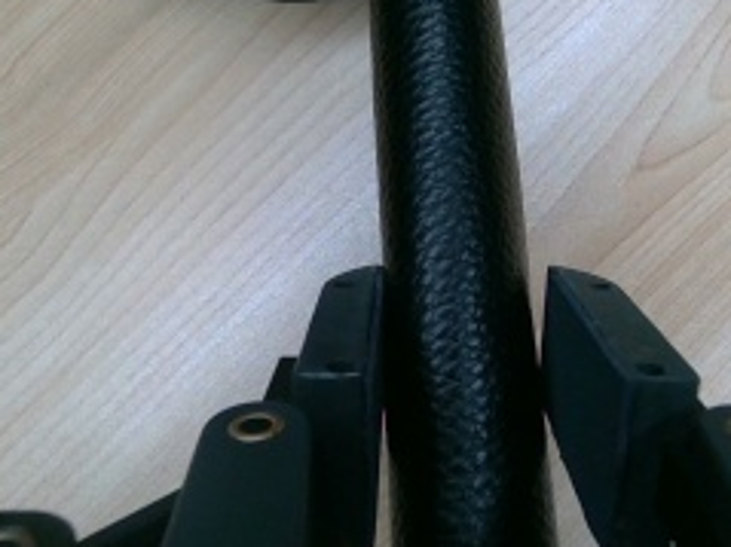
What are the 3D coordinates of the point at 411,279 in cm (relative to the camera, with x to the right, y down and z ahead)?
(0.7, 0.1, 10.4)

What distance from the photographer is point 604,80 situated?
0.643ft

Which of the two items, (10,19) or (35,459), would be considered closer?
(35,459)

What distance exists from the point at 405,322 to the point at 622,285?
9.9 centimetres

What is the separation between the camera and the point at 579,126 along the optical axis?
19.3 cm

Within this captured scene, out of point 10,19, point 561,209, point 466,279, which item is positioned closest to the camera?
point 466,279

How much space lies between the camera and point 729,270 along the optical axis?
0.570 ft

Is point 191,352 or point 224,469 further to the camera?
point 191,352

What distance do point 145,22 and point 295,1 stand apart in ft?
0.172

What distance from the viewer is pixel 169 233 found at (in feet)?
0.673

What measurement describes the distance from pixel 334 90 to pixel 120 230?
79mm

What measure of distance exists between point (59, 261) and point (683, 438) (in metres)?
0.189

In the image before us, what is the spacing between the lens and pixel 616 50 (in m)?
0.198

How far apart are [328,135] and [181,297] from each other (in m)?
0.066

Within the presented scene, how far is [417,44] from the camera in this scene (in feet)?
0.421

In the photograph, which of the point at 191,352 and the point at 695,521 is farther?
the point at 191,352

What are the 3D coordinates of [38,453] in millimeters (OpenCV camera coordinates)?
(-92, 51, 191)

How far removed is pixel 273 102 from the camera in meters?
0.213

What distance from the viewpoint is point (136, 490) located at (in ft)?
0.602

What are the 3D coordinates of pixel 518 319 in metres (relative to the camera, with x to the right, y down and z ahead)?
(0.024, 0.007, 0.102)

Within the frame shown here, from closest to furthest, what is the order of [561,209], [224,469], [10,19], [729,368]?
[224,469]
[729,368]
[561,209]
[10,19]

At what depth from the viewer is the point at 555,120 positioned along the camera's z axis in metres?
0.195

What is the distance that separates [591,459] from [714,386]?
103 mm
